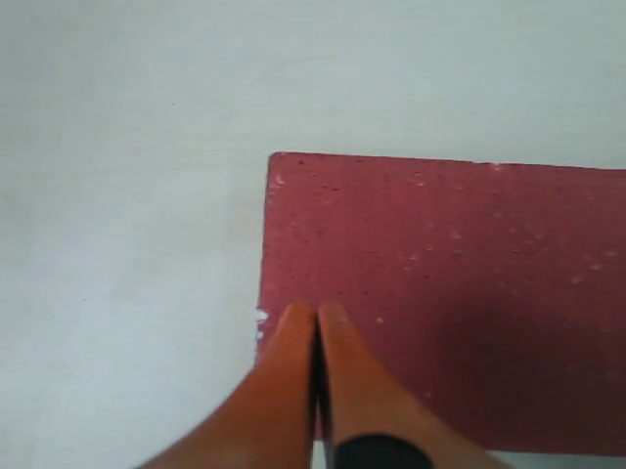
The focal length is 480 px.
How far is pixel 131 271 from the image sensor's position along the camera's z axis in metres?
0.259

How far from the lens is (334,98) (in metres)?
0.293

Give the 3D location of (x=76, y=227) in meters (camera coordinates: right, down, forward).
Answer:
(-0.128, 0.008, 0.264)

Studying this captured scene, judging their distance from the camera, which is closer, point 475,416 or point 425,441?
point 425,441

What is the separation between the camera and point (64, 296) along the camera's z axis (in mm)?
253

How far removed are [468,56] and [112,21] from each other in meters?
0.222

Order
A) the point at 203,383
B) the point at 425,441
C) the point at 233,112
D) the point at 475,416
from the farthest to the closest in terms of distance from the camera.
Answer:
the point at 233,112
the point at 203,383
the point at 475,416
the point at 425,441

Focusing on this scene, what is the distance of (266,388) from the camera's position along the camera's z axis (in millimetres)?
79

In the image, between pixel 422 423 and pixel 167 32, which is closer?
pixel 422 423

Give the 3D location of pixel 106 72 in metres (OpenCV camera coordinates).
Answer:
(-0.123, -0.084, 0.291)

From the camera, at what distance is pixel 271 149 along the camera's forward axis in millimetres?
282

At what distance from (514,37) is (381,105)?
0.329 ft

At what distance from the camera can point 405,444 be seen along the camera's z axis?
62 millimetres

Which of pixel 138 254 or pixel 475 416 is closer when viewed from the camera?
pixel 475 416

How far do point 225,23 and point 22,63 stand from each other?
12.3 centimetres

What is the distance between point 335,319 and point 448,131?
21.3cm

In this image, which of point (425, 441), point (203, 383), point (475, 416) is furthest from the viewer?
point (203, 383)

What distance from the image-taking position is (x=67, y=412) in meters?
0.238

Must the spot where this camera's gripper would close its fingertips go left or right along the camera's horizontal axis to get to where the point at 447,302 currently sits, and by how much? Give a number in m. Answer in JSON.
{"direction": "right", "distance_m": 0.056}

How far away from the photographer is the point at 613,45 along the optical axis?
311 mm

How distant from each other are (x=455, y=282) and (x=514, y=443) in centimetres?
6.6

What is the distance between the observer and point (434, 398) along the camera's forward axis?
0.196m

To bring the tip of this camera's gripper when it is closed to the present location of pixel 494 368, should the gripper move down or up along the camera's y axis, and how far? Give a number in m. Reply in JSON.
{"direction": "down", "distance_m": 0.032}

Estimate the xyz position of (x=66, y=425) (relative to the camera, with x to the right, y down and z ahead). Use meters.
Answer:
(-0.119, 0.104, 0.236)

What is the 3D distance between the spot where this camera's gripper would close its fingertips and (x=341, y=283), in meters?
0.088

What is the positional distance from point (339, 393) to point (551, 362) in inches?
6.25

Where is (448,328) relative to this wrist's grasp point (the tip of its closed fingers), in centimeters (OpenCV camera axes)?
(5.6, 1.7, 8.3)
